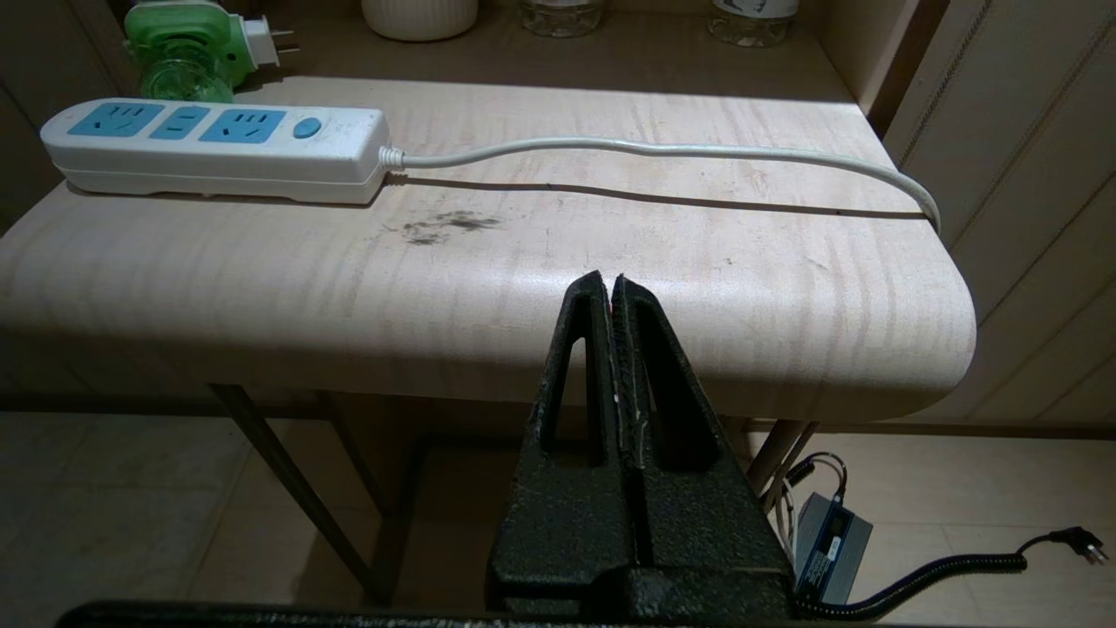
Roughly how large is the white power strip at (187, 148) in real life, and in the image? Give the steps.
True size ≈ 16.7 cm
Edges: (44, 143), (379, 157)
Size in pixels = √((379 - 44)² + (157 - 143)²) = 335 px
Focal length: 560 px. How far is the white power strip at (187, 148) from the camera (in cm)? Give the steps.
Depth = focal length × true size / size in pixels = 560 × 16.7 / 335 = 27.9 cm
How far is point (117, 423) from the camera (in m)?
1.21
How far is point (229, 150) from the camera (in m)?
0.29
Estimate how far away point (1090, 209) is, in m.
0.72
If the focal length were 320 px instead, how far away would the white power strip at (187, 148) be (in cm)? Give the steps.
Depth = focal length × true size / size in pixels = 320 × 16.7 / 335 = 16.0 cm
